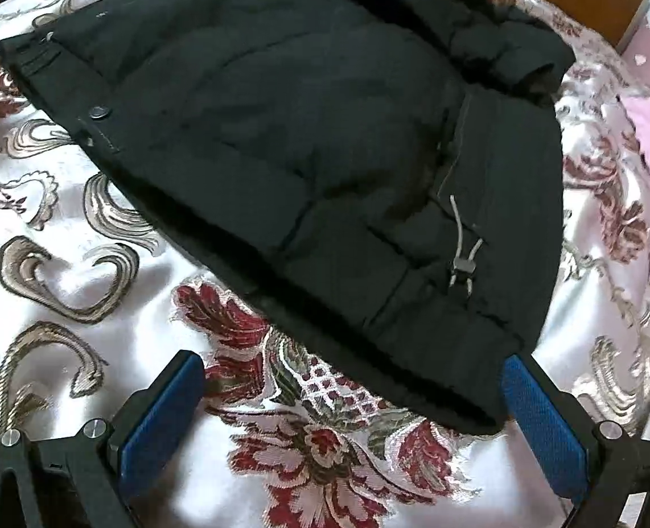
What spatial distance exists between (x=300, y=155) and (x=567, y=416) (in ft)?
0.467

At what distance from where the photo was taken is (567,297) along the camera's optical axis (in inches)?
6.58

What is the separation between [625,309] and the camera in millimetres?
170

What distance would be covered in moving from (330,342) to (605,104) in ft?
2.266

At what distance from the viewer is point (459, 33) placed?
0.329 metres

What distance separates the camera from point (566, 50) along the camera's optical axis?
38.3 centimetres

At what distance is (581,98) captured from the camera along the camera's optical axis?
0.413 meters

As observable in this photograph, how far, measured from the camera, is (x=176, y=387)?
9.2 centimetres

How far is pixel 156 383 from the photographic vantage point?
0.089m

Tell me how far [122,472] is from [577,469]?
0.103 m

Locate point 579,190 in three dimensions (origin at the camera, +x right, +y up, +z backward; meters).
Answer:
(0.227, 0.065, -0.249)

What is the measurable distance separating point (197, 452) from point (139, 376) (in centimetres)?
3.5

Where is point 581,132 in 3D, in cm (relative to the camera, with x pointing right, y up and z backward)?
(31.3, 16.1, -32.2)

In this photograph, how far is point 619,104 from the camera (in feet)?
1.500

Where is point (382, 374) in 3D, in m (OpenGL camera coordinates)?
(0.022, -0.043, -0.129)

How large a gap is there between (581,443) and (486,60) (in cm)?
41.1

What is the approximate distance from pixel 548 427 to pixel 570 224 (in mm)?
198

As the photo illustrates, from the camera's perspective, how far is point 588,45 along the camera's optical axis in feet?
2.382
